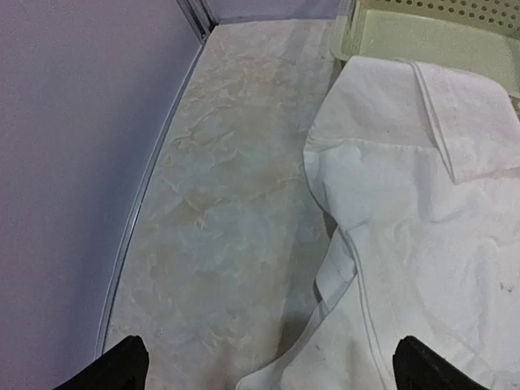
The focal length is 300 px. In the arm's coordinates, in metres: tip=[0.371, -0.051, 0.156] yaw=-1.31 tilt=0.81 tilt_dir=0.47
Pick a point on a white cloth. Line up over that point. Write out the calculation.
White cloth: pixel (424, 169)
Where the gripper would land: (307, 331)
Gap right in the image ≈ 0.112 m
Gap up in the image ≈ 0.133 m
Image right, in the arm's axes = (cos(yaw), sin(yaw)) = (cos(-1.31), sin(-1.31)) = (0.258, -0.966)
Image up, in the arm's axes = (-sin(yaw), cos(yaw)) = (0.966, 0.258)
Move = gap right × image right + gap up × image up = 0.112 × (0.258, -0.966) + 0.133 × (0.966, 0.258) = (0.157, -0.074) m
Goal = tip + move = (0.371, -0.051) + (0.157, -0.074) = (0.528, -0.125) m
Distance to move = √(0.157² + (-0.074)²) = 0.174 m
Lined up before the move (within 0.02 m)? 0.174 ≥ 0.02, so no
